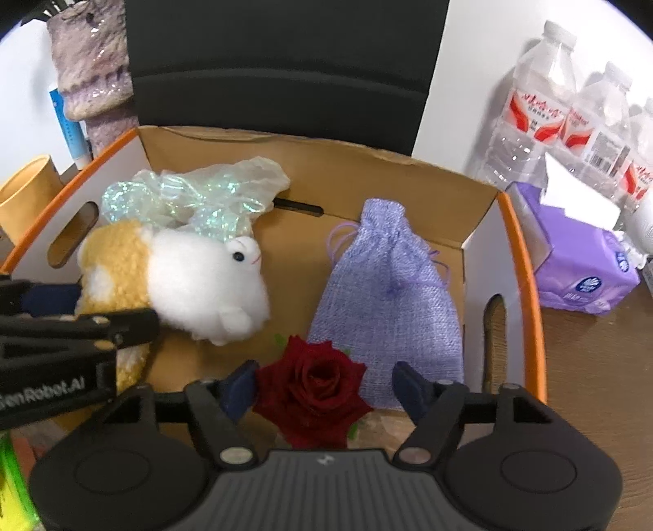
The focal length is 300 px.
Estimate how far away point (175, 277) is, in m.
0.14
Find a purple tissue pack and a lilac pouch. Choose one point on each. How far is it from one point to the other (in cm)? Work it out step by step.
Purple tissue pack: pixel (583, 271), depth ≈ 17.7 cm
Lilac pouch: pixel (386, 306), depth ≈ 18.6 cm
Gap across the image ≈ 17.0 cm
Depth gap = 18.6 − 17.7 = 0.9 cm
Distance = √(gap across the image² + depth gap²) = √(17.0² + 0.9²) = 17.0 cm
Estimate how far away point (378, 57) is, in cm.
14.6
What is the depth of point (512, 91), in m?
0.19
